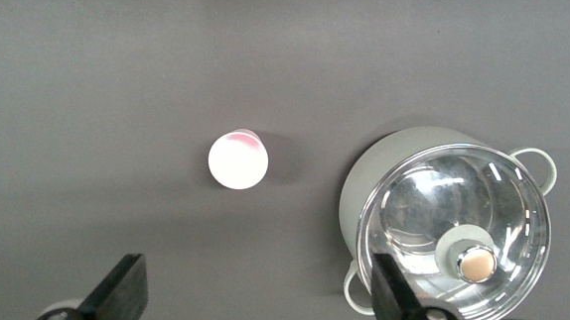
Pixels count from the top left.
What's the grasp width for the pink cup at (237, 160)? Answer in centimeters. 7.5
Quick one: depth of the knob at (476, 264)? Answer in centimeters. 41.2
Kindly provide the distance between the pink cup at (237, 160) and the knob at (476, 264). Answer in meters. 0.297
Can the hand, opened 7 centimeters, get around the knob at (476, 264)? yes
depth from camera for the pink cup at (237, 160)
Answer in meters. 0.495
